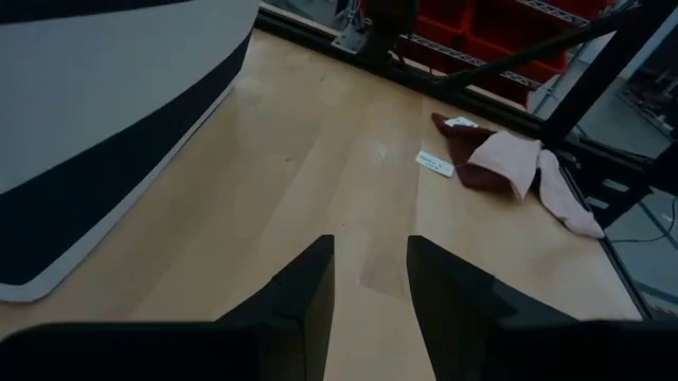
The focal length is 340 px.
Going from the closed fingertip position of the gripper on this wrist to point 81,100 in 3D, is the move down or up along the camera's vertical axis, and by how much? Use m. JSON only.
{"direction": "up", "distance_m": 0.060}

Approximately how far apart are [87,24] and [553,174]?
0.527 m

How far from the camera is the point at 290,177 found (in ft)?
1.100

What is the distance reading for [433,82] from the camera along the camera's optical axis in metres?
0.624

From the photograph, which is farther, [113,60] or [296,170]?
[296,170]

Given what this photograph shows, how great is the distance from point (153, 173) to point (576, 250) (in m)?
0.445

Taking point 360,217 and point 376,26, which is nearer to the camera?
point 360,217

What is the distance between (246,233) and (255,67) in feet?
1.054

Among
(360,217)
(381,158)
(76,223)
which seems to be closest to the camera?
(76,223)

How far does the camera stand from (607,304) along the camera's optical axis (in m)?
0.335

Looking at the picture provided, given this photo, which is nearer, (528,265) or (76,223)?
(76,223)

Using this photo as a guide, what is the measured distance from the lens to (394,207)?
34.8cm

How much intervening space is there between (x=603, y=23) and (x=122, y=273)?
2.240 feet

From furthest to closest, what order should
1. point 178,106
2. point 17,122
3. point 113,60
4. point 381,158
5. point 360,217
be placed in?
point 381,158
point 360,217
point 178,106
point 113,60
point 17,122

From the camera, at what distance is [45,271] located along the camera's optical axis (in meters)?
0.193

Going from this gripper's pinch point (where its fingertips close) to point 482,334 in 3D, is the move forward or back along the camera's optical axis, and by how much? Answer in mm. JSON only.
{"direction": "back", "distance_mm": 48}

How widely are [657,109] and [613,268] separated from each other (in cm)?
511.6

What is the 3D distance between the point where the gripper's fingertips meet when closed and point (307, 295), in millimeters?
46

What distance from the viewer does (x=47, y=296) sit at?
19.2cm

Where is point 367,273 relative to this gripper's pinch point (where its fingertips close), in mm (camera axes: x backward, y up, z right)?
(-164, -45, 10)

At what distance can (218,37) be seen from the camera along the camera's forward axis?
0.258m

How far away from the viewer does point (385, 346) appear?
0.231 m

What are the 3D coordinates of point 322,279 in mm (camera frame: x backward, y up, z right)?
(-77, -19, -4)

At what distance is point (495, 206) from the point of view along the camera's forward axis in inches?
16.14

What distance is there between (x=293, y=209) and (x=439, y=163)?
227mm

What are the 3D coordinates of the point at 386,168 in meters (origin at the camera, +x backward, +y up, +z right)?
(-0.399, 0.029, 0.051)

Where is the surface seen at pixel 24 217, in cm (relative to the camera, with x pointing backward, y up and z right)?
(-15.6, -1.1, -14.6)
